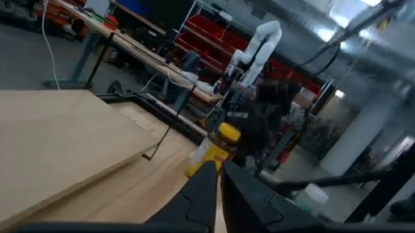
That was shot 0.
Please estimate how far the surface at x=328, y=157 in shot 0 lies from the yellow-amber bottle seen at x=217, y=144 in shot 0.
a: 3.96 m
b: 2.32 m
a

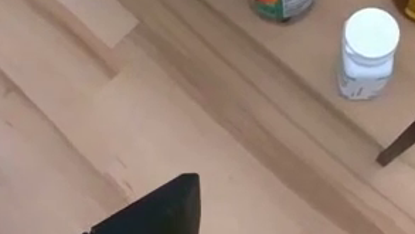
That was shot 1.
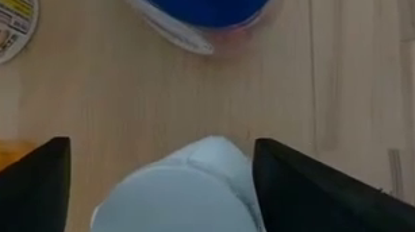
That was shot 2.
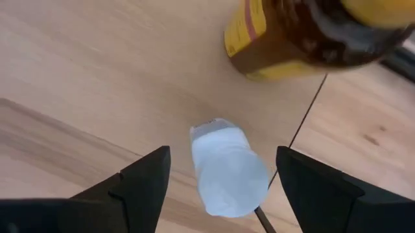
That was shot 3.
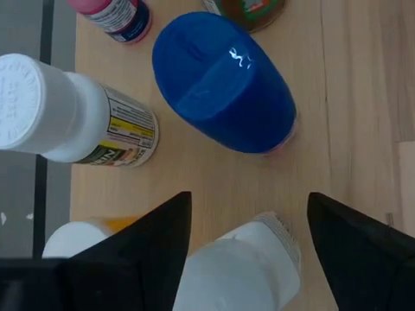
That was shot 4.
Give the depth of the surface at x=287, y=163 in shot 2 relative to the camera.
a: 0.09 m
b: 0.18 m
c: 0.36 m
a

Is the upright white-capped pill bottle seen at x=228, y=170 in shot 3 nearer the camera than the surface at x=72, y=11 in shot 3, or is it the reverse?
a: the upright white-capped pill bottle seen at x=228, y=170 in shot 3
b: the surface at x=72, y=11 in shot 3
a

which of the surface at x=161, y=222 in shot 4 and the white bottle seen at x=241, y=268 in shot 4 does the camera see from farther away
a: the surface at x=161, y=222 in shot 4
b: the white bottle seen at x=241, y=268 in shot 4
b

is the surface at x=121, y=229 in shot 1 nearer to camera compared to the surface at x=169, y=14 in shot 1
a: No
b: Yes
b

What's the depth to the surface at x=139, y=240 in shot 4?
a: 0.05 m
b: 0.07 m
b

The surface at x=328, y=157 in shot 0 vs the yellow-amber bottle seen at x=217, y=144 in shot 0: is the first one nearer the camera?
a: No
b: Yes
a

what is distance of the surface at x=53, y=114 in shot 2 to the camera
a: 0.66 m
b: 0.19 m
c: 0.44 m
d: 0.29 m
b

